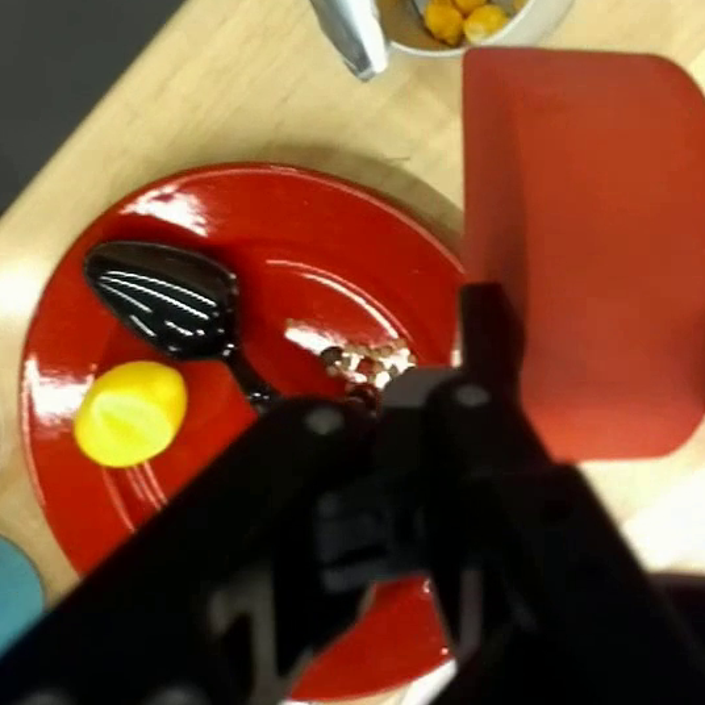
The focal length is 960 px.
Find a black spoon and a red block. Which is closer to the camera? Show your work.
Black spoon: pixel (162, 297), depth ≈ 45.2 cm
Red block: pixel (608, 207), depth ≈ 15.2 cm
Depths: 15.2 < 45.2
Closer to the camera: red block
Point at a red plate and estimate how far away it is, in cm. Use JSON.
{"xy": [336, 211], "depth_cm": 43.4}
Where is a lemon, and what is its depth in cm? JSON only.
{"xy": [129, 413], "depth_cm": 46.2}
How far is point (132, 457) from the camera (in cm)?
46.9
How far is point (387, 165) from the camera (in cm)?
44.8
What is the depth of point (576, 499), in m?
0.10
